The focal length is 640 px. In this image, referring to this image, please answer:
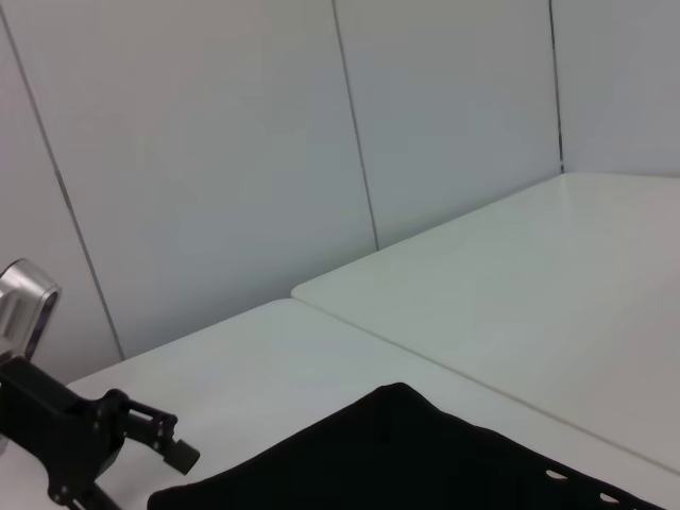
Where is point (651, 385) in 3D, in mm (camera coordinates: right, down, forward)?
(246, 103, 524)

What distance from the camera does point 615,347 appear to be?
1.927 feet

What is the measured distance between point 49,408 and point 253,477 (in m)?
0.16

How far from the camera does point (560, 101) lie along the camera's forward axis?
1.12 meters

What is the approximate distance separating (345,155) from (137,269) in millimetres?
333

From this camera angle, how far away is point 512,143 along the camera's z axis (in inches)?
43.30

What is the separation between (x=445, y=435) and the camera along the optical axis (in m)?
0.51

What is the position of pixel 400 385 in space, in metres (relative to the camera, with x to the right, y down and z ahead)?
(0.049, 0.118, 0.591)

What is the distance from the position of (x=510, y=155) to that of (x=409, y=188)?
0.21 meters

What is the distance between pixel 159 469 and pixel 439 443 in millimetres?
237

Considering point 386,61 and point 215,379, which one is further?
point 386,61

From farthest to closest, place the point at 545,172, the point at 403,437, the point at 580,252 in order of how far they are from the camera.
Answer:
the point at 545,172 → the point at 580,252 → the point at 403,437

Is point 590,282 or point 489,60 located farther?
point 489,60

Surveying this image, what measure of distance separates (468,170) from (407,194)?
12.5 cm

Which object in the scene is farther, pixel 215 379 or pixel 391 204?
pixel 391 204

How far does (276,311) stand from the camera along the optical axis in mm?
828

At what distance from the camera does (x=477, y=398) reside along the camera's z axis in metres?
0.55

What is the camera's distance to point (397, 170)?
0.99 metres

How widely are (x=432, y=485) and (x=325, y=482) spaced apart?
8.0 centimetres

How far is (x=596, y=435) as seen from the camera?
0.48 metres

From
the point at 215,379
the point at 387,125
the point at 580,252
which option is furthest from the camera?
the point at 387,125

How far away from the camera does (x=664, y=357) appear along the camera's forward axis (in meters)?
0.56

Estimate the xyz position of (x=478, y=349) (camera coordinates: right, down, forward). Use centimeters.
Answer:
(13.0, 9.1, 63.4)
